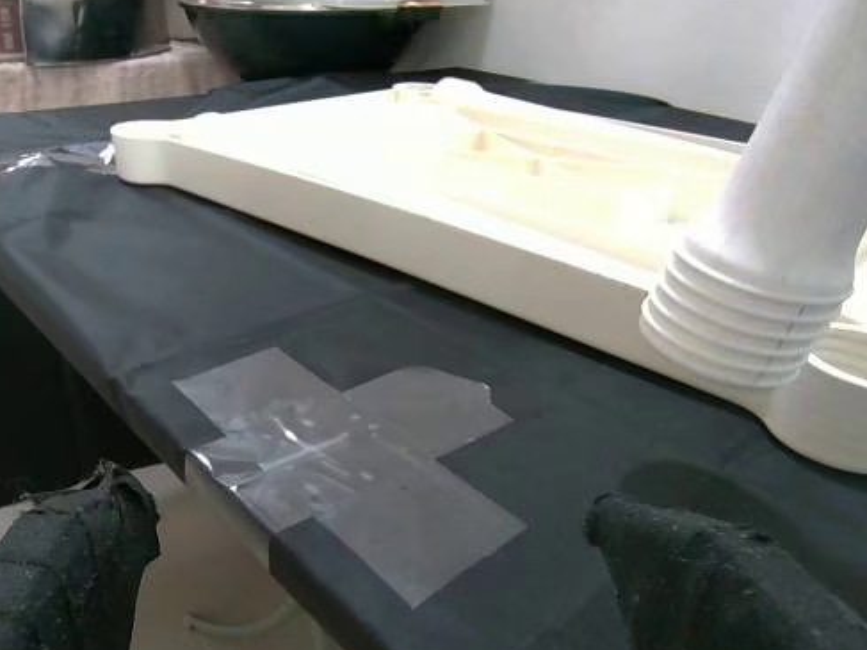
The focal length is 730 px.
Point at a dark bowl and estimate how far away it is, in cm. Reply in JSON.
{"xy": [264, 43], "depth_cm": 88.3}
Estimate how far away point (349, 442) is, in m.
0.27
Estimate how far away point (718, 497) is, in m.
0.24
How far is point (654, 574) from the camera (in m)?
0.09
